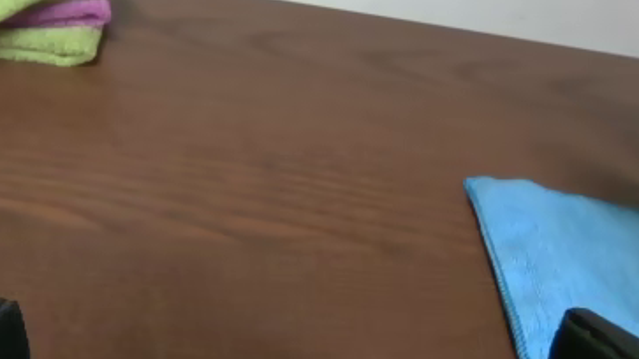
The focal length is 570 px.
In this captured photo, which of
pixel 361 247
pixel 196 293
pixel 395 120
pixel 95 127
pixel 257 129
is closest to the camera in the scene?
pixel 196 293

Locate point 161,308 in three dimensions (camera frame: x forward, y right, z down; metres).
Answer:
(0.287, -0.079, 0.064)

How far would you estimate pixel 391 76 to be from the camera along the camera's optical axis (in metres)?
0.53

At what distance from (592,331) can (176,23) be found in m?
0.49

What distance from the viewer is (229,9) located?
0.57 meters

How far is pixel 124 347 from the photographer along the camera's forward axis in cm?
26.6

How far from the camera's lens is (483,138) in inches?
19.05

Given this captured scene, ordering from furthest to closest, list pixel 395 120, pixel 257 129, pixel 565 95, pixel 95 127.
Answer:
pixel 565 95 > pixel 395 120 > pixel 257 129 > pixel 95 127

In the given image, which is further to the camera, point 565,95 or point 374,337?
point 565,95

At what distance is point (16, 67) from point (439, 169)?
1.071ft

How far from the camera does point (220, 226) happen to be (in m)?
0.34

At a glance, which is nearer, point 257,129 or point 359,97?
point 257,129

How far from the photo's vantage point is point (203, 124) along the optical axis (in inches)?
16.14

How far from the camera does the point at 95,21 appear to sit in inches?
16.81

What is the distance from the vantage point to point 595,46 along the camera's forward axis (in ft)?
2.39

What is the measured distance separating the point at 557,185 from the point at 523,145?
5.1 centimetres

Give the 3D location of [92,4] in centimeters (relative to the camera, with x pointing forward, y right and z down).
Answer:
(42.2, -17.6, -13.5)

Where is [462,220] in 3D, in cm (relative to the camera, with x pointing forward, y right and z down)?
(39.4, 9.5, 2.7)

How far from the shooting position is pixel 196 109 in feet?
1.38

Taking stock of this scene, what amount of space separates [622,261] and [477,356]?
0.15m

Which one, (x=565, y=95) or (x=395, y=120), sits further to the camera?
(x=565, y=95)

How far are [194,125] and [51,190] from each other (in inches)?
4.44

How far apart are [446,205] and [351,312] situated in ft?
0.41
